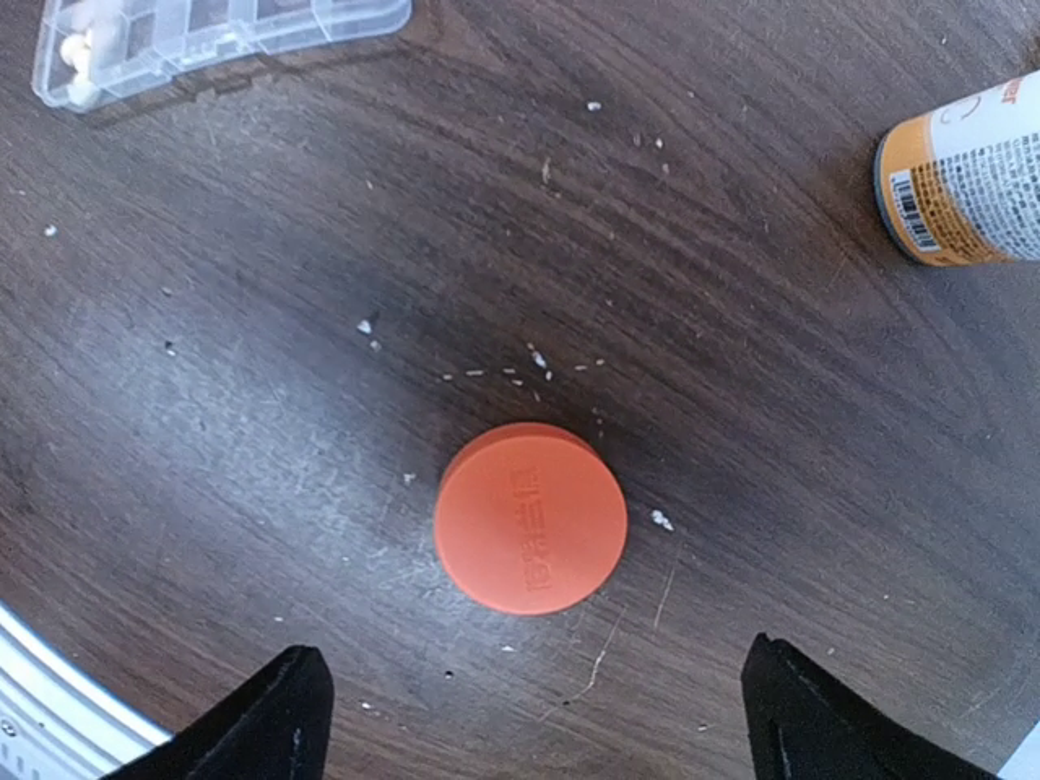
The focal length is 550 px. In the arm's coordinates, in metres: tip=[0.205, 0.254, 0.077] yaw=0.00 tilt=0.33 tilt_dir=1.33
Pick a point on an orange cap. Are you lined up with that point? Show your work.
Orange cap: at (528, 519)
Going straight down, the gripper lands at: (521, 573)
Gap right in the image ≈ 0.003 m
Gap up in the image ≈ 0.016 m
Image right, in the arm's axes = (cos(yaw), sin(yaw)) = (cos(0.00), sin(0.00)) = (1.000, 0.000)
Image up, in the arm's axes = (-sin(yaw), cos(yaw)) = (0.000, 1.000)
Move = gap right × image right + gap up × image up = 0.003 × (1.000, 0.000) + 0.016 × (0.000, 1.000) = (0.003, 0.016) m
Goal = tip + move = (0.205, 0.254) + (0.003, 0.016) = (0.208, 0.270) m
Length of the move = √(0.003² + 0.016²) = 0.016 m
Lined up (within 0.02 m)? 0.016 < 0.02, so yes
